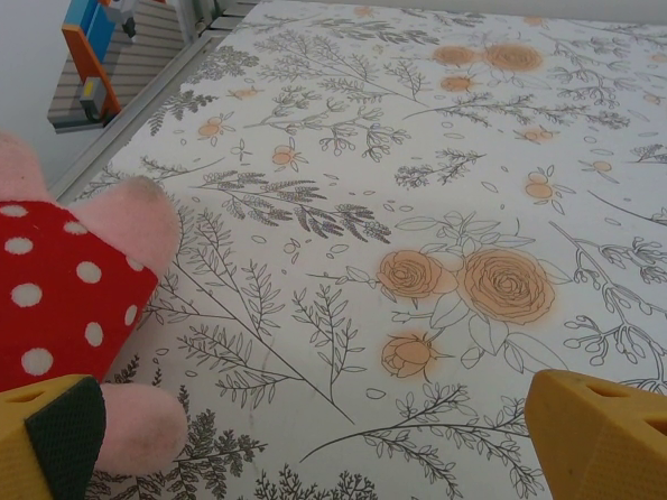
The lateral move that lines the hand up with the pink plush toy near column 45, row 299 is 8.2 cm left.
